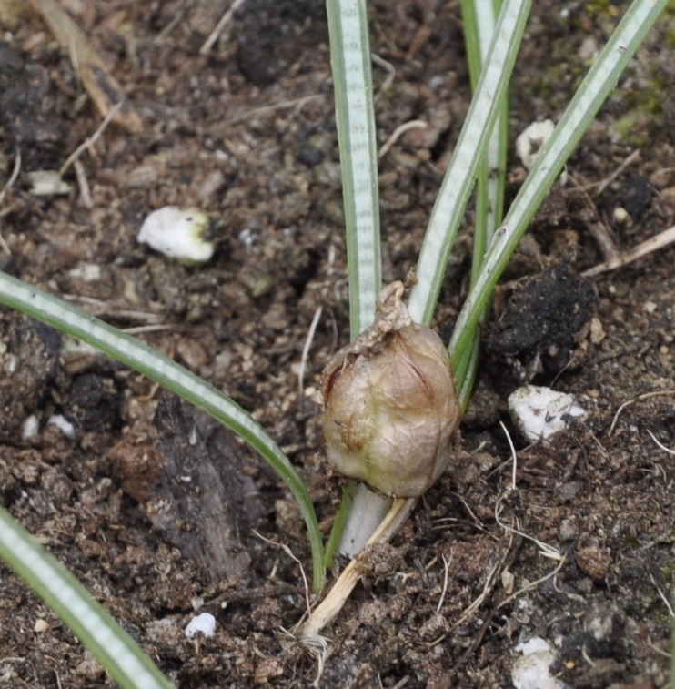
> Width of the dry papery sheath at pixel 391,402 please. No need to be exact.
9 millimetres
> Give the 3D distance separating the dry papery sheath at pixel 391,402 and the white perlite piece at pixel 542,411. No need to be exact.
17 millimetres
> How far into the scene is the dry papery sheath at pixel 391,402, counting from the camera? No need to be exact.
86 millimetres
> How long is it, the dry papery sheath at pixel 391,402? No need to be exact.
15 millimetres
